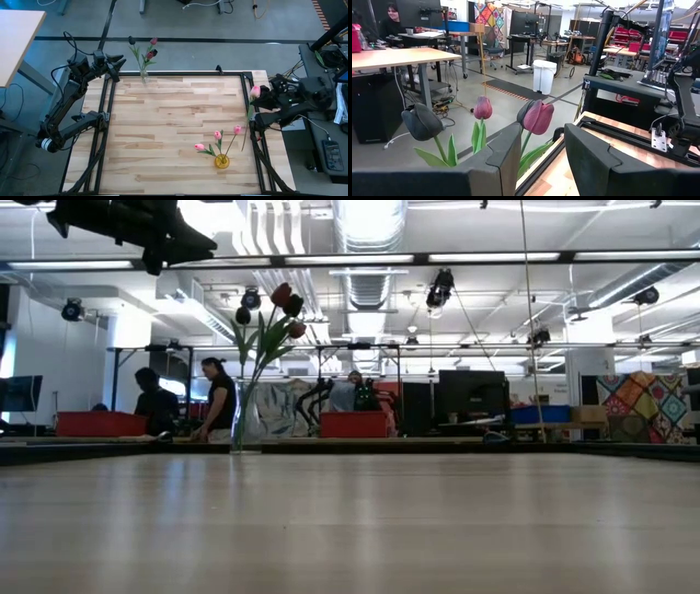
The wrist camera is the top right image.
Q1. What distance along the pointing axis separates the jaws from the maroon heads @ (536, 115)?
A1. 11.4 centimeters.

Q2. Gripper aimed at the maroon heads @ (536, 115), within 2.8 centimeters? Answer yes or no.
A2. No.

